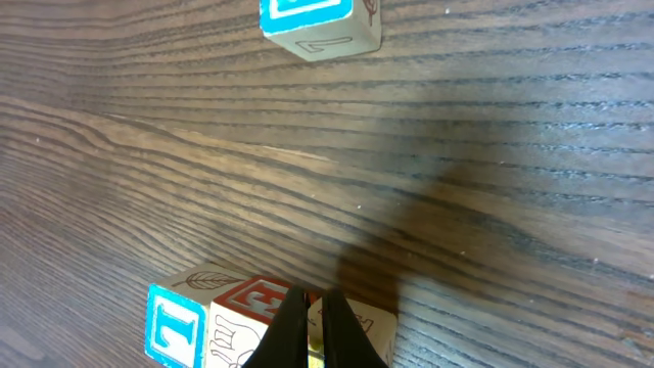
**Question:** Which is closer to the camera if you compare the blue cube @ 168,327 and the surface at 599,143?
A: the blue cube @ 168,327
B: the surface at 599,143
**Answer:** B

**Question:** Based on this photo, what's the distance between the blue cube @ 168,327 and the surface at 431,48?
A: 13 mm
B: 62 mm
C: 28 mm
D: 136 mm
**Answer:** D

**Question:** please estimate depth for the surface at 115,279
A: 182 mm
B: 354 mm
**Answer:** A

**Question:** Report the depth value at the surface at 502,306.
A: 62 mm
B: 103 mm
**Answer:** B

**Question:** Depth estimate for the surface at 355,221, please.
A: 77 mm
B: 121 mm
**Answer:** B

